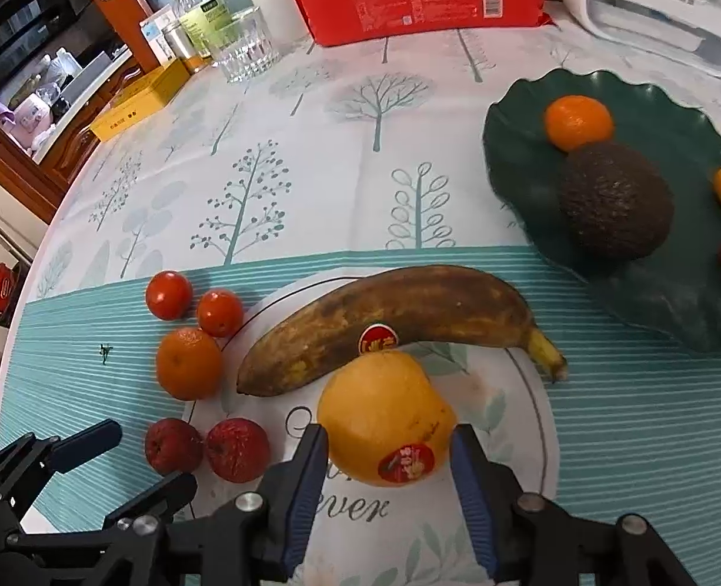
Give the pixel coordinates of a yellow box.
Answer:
[143,102]

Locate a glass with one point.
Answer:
(243, 46)

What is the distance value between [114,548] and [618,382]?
202 mm

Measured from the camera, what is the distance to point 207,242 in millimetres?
252

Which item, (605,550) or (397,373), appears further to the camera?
(397,373)

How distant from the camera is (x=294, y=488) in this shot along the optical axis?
81mm

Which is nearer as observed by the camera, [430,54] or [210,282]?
[210,282]

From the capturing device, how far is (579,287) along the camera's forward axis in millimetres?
164

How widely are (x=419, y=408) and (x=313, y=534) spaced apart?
9.0 centimetres

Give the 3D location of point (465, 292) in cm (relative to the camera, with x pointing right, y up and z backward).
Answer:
(4.4, 0.1, -14.7)

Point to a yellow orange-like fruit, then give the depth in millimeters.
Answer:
(387, 415), 115 millimeters

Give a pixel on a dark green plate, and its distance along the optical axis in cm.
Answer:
[681, 300], 13.3 cm

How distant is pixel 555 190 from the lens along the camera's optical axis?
178 mm

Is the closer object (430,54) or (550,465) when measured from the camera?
(550,465)

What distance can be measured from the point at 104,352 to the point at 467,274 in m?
0.275

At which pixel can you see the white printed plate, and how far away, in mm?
(519, 435), 140 mm

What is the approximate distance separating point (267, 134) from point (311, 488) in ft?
0.980

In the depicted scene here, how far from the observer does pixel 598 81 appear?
0.681 ft

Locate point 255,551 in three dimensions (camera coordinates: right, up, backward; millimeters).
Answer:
(-24, -55, -61)

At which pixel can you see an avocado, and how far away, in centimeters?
(613, 206), 12.7 centimeters

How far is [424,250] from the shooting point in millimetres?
198

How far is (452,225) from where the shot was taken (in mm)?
201

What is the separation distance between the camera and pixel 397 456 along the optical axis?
111 mm
